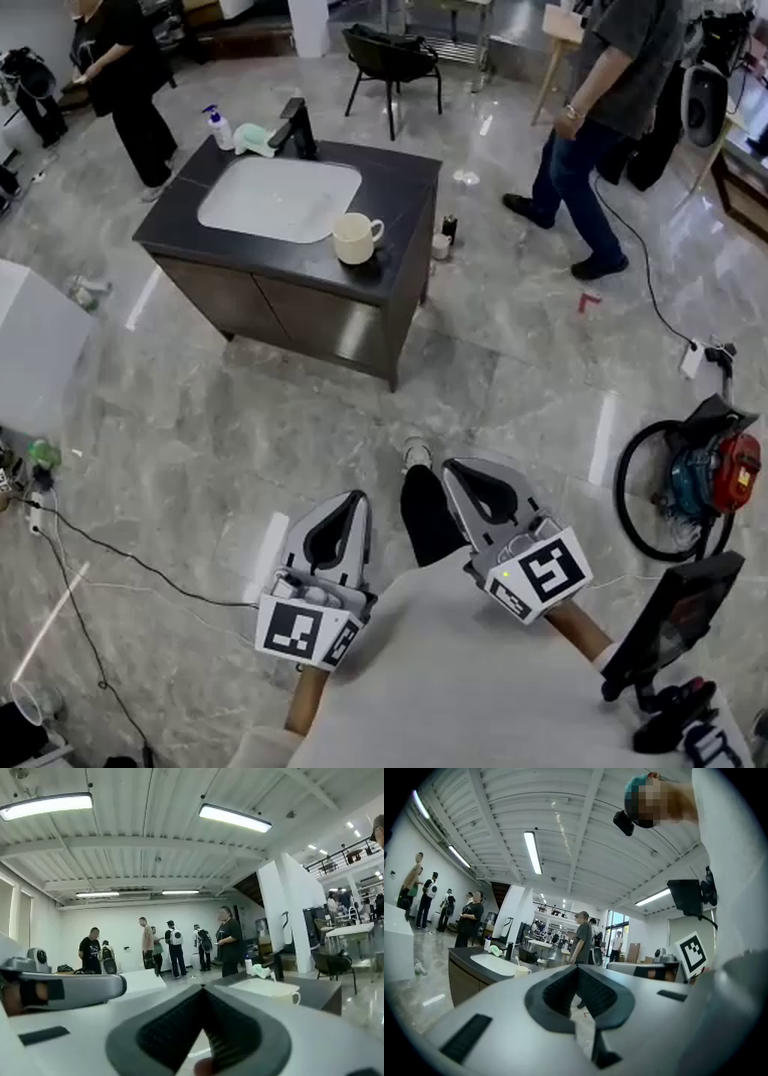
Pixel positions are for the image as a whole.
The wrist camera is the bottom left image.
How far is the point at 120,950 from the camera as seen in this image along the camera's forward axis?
465.7 cm

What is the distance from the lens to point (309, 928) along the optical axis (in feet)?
9.493

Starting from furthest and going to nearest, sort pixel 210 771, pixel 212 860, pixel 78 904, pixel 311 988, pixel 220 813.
1. pixel 78 904
2. pixel 212 860
3. pixel 220 813
4. pixel 210 771
5. pixel 311 988

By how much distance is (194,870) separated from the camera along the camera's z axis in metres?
3.894

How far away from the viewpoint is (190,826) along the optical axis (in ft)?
7.215

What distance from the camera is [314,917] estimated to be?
3.010 m

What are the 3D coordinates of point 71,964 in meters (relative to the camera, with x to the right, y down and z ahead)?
(-3.829, 1.399, 4.129)

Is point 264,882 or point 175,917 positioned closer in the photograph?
point 264,882

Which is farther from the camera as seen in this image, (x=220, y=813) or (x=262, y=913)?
(x=262, y=913)

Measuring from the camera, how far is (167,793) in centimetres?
149.3

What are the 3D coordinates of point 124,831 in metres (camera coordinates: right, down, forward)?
(-1.094, -1.417, 2.066)

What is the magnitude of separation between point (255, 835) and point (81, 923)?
5.471m

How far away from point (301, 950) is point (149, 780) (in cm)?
367.3

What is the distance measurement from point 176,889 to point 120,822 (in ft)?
9.210

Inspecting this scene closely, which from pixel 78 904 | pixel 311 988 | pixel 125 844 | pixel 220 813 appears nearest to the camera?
pixel 311 988

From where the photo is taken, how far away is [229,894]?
5.456 m

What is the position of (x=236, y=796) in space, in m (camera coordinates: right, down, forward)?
(0.583, -1.684, 1.607)

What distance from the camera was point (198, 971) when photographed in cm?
466.7

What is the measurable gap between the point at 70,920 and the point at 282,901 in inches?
254.02

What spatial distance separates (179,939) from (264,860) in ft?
10.509

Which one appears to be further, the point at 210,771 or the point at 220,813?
the point at 220,813

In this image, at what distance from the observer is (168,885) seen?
13.609ft

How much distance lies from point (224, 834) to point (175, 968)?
3.865 meters
